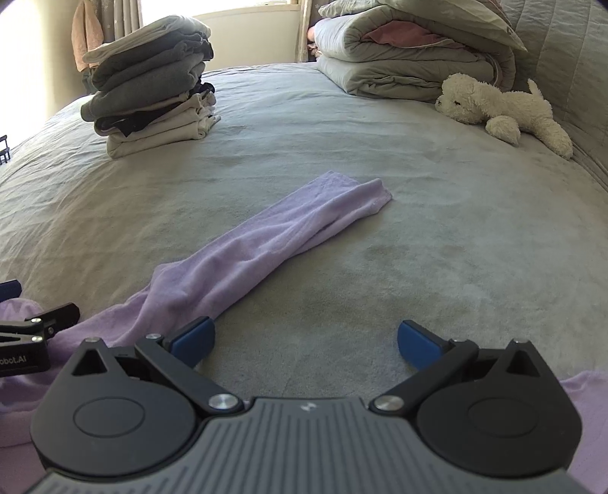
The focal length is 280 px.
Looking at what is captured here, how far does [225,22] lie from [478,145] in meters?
2.348

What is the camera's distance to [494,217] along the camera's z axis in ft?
0.762

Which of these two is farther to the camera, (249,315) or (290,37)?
(290,37)

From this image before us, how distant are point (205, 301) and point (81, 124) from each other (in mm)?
944

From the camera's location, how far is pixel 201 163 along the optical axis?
12.17 inches

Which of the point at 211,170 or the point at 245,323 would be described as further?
the point at 211,170

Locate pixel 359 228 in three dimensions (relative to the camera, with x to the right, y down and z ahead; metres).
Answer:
(0.041, -0.018, 0.213)

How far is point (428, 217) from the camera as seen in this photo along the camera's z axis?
22.9cm

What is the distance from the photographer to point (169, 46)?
29.0 cm

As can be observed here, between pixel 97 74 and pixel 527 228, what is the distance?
1.976ft

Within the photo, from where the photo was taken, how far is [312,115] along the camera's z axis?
0.438 m

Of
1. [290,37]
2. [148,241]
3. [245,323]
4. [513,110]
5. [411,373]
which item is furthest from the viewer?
[290,37]

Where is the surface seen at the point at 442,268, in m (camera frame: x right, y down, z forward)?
(0.096, 0.011, 0.182)

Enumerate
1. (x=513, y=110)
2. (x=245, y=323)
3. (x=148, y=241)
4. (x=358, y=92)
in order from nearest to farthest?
(x=245, y=323) → (x=148, y=241) → (x=513, y=110) → (x=358, y=92)

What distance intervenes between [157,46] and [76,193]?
9.33 inches

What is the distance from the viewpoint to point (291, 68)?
98.1cm

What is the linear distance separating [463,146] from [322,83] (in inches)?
20.78

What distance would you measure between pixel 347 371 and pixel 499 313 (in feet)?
0.358

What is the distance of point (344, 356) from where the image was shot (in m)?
0.137

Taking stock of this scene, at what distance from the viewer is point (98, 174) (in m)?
0.312

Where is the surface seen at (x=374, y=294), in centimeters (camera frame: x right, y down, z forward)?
(4.1, 2.5, 16.6)

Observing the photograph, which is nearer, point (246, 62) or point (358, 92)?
point (358, 92)

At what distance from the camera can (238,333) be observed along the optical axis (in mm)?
146
